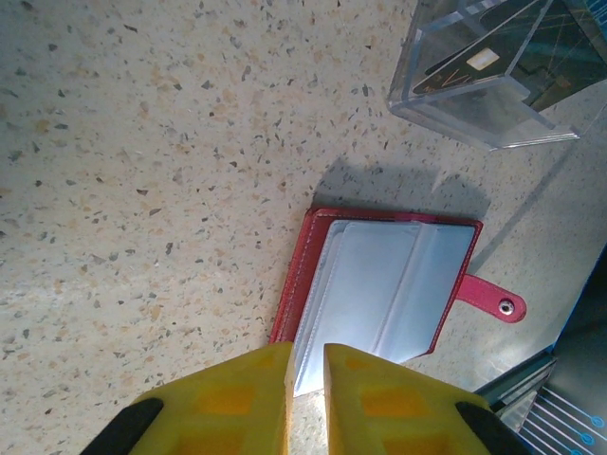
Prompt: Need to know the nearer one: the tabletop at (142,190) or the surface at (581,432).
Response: The tabletop at (142,190)

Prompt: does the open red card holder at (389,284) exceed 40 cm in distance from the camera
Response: No

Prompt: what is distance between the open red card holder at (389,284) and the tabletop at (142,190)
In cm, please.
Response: 13.4 cm

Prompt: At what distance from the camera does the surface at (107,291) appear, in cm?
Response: 11.6 cm

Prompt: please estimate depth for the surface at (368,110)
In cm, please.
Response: 15.4 cm

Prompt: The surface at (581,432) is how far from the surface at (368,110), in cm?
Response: 74.9 cm

